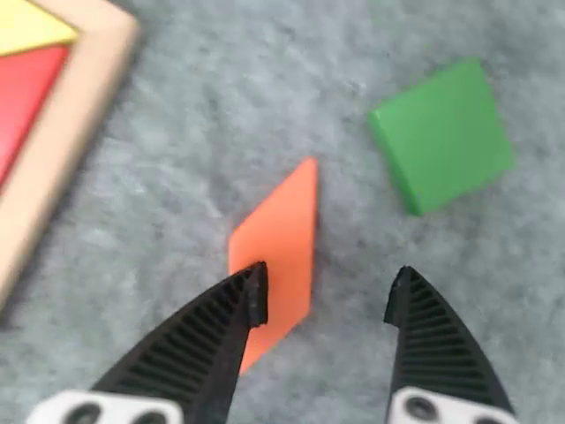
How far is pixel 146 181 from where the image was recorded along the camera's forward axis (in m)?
0.12

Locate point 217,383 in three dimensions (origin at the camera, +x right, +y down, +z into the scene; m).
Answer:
(-0.016, 0.038, 0.088)

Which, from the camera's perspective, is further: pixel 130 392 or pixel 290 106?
pixel 290 106

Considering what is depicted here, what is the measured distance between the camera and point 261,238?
0.398 feet

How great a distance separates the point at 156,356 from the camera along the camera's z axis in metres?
0.09

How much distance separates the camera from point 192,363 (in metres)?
0.09

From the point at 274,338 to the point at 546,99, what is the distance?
118mm

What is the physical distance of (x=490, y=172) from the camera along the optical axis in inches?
4.82

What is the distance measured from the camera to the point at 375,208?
0.420 ft

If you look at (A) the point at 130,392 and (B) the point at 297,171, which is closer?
(A) the point at 130,392

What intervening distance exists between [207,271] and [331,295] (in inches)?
1.62

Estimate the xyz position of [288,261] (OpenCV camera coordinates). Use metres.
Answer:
(-0.001, 0.015, 0.124)

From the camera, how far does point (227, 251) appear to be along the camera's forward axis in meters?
0.12

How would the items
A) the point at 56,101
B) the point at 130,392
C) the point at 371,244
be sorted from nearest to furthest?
the point at 130,392, the point at 56,101, the point at 371,244

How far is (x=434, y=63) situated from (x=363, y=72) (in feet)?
0.07

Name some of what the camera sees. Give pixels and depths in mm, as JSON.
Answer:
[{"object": "tray", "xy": [66, 141], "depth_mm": 105}]

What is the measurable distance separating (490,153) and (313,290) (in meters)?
0.07

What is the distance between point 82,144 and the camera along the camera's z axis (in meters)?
0.11
